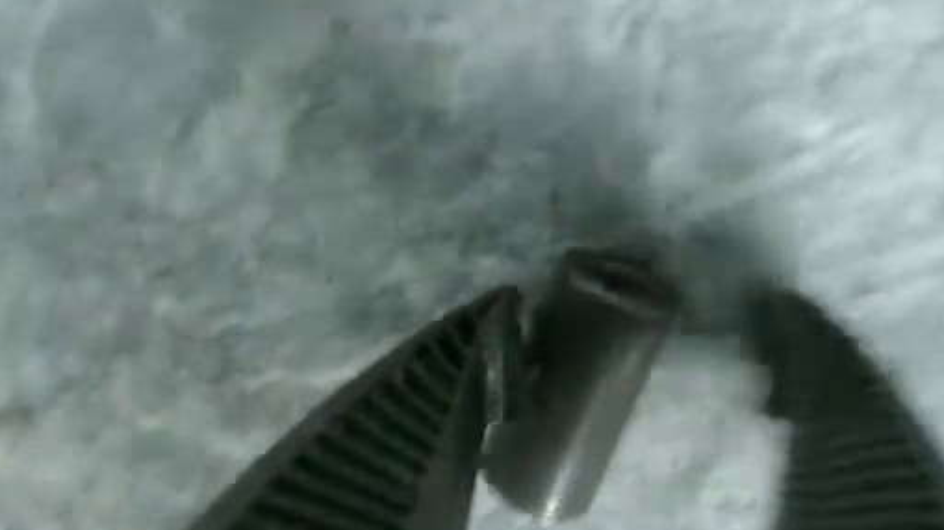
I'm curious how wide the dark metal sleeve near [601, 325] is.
Roughly 1.5 centimeters.
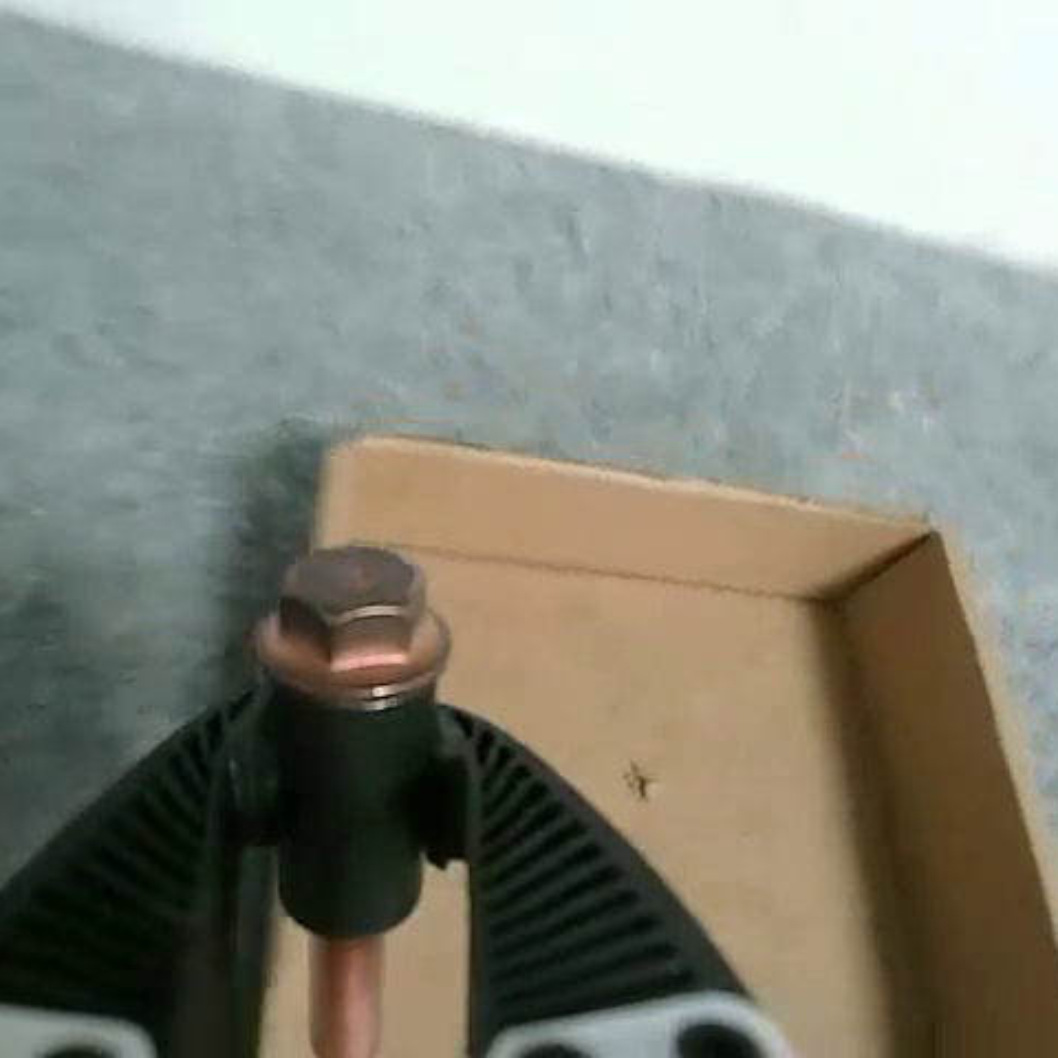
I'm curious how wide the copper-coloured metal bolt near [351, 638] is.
Roughly 1.9 centimeters.
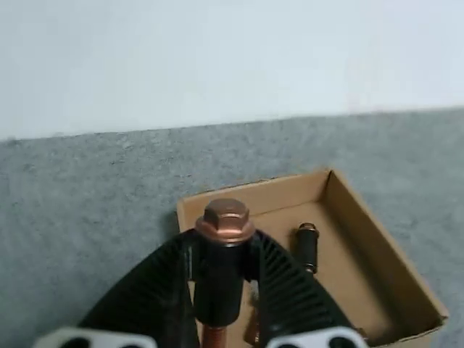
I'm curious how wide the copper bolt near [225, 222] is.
Roughly 1.8 centimeters.
